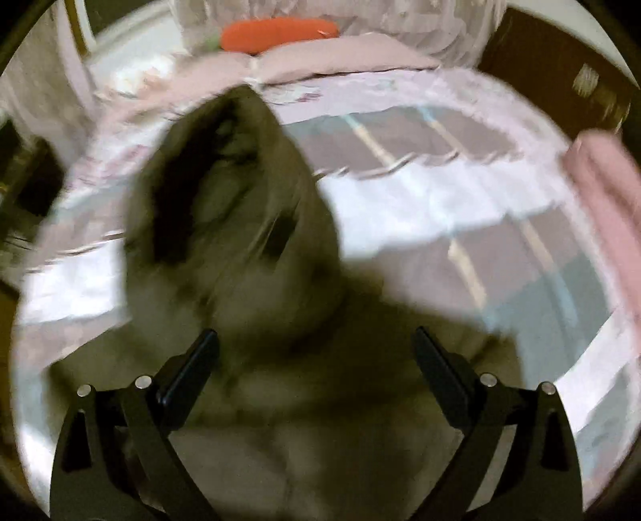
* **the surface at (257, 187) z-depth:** 29.2 cm
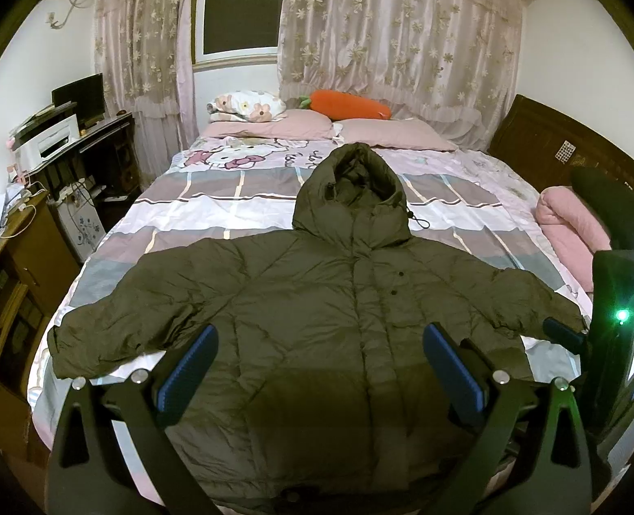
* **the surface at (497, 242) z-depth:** 59.0 cm
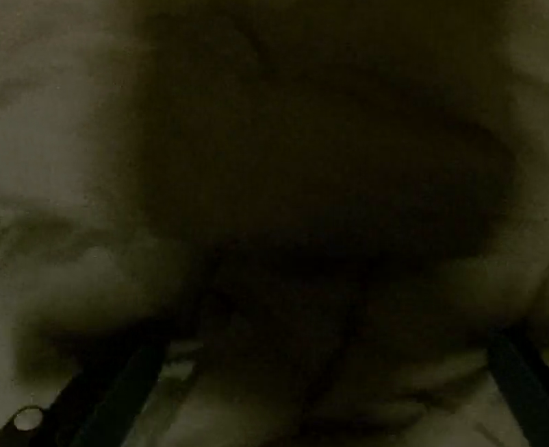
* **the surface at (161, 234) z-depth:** 11.5 cm
